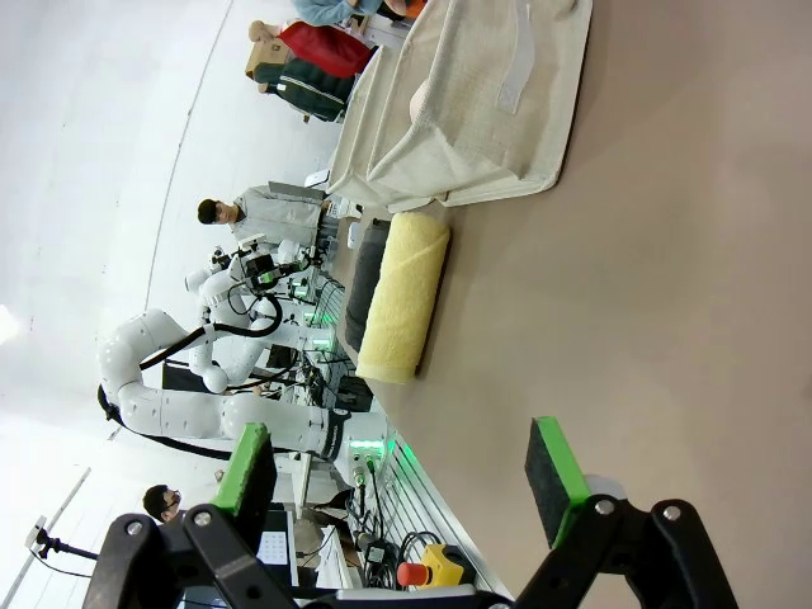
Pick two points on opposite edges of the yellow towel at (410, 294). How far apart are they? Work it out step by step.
Actual size ≈ 7.6 cm
Endpoints: (377, 286), (436, 301)
Apparent size = √((436 − 377)² + (301 − 286)²) = 61 px
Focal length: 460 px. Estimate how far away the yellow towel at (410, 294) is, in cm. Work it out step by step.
Depth = focal length × actual size / apparent size = 460 × 7.6 / 61 = 57.3 cm
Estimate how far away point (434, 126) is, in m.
0.329
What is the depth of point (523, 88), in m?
0.342
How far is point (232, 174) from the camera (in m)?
4.265
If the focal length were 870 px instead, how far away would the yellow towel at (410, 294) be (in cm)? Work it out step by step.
Depth = focal length × actual size / apparent size = 870 × 7.6 / 61 = 108.4 cm
